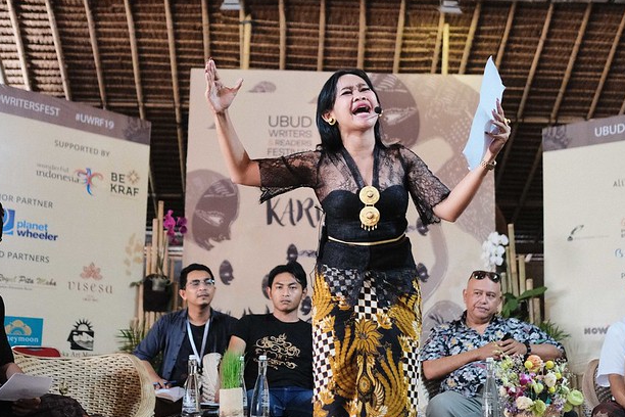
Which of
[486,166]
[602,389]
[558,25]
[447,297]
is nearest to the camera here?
[486,166]

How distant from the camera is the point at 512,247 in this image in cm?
625

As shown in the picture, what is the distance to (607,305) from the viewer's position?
17.3ft

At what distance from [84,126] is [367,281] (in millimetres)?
3838

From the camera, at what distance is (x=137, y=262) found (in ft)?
19.3

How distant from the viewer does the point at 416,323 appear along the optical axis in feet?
7.88

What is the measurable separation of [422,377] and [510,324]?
55 cm

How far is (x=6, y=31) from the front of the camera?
7.77m

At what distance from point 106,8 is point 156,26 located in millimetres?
435

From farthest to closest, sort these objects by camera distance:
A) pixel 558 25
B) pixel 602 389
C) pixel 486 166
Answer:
pixel 558 25 → pixel 602 389 → pixel 486 166

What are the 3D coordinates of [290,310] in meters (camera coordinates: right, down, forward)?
(-0.10, 0.48, 4.34)

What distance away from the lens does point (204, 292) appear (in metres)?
4.57

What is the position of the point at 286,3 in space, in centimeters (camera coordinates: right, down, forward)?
(-22, -170, 762)

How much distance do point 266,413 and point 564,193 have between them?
9.35ft

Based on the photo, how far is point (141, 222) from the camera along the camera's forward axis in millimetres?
5957

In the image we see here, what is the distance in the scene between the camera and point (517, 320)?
15.0ft

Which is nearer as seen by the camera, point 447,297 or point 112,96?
point 447,297

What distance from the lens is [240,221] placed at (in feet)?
19.8

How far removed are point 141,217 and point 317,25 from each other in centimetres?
272

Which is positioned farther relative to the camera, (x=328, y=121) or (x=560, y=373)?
(x=560, y=373)

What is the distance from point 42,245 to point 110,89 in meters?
3.27

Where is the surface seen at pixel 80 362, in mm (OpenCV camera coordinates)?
(-1003, 663, 3922)

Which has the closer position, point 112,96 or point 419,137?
point 419,137
